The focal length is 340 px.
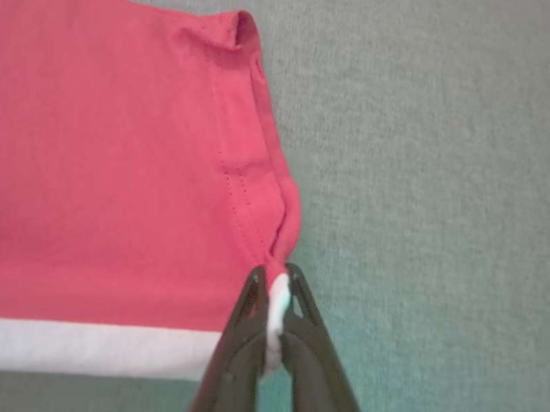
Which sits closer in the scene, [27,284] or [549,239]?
[27,284]

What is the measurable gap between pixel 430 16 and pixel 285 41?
0.089m

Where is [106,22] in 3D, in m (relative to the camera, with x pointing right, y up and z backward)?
(-0.072, 0.079, -0.153)

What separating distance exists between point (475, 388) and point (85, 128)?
18.8 cm

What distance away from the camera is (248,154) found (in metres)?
0.138

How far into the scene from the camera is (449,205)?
0.506ft

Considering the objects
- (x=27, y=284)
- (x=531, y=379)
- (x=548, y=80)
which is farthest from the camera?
(x=548, y=80)

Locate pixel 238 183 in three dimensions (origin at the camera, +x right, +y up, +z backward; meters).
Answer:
(-0.015, 0.008, -0.135)

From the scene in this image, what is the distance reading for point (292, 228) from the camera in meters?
0.125

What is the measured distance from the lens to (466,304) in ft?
0.459

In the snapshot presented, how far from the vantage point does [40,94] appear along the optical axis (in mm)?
136

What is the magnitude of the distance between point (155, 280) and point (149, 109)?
0.231ft

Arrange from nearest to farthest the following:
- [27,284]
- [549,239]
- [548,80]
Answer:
[27,284], [549,239], [548,80]

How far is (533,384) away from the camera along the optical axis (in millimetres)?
134

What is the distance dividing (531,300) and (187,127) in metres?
0.168

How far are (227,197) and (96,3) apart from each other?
4.16 inches

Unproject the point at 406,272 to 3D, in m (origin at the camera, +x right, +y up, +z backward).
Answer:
(0.055, -0.028, -0.140)

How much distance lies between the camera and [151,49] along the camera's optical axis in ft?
0.499

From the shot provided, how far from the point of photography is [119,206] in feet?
0.416

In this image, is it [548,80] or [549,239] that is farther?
[548,80]

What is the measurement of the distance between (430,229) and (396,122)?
0.053 m

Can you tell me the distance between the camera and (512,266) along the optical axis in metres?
0.149

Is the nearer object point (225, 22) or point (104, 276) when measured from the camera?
point (104, 276)
